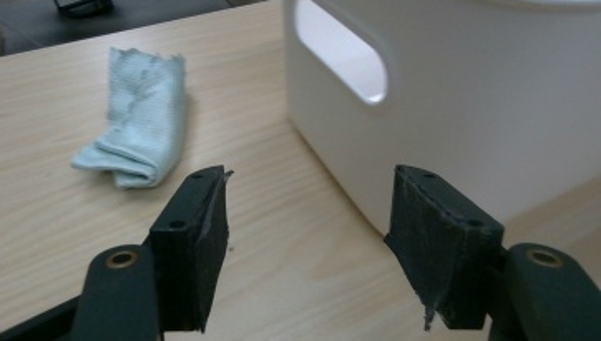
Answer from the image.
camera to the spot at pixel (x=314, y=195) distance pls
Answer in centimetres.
Approx. 24.3 cm

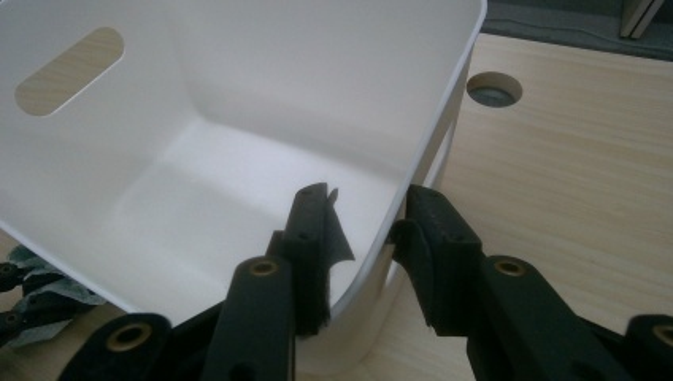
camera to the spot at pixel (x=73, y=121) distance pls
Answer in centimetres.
Approx. 24.3 cm

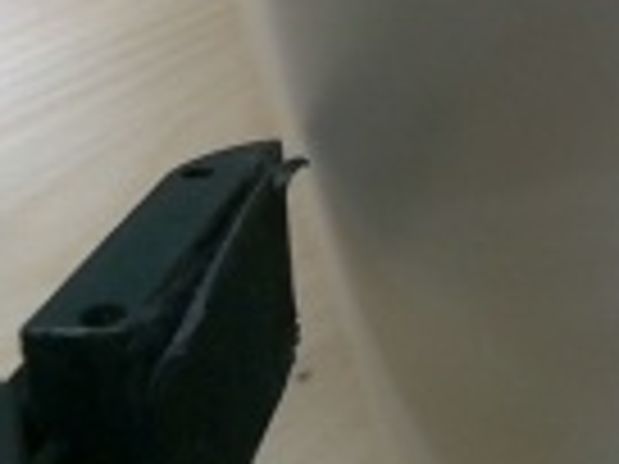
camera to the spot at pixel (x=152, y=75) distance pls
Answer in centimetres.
Approx. 27.6 cm

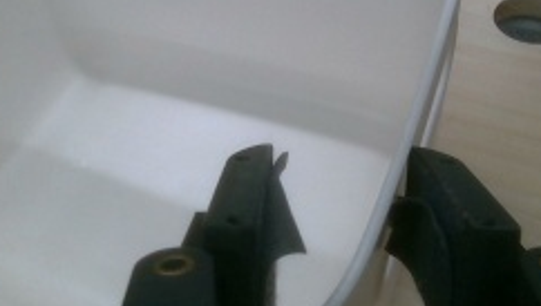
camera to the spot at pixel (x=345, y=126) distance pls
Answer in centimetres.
Approx. 26.7 cm

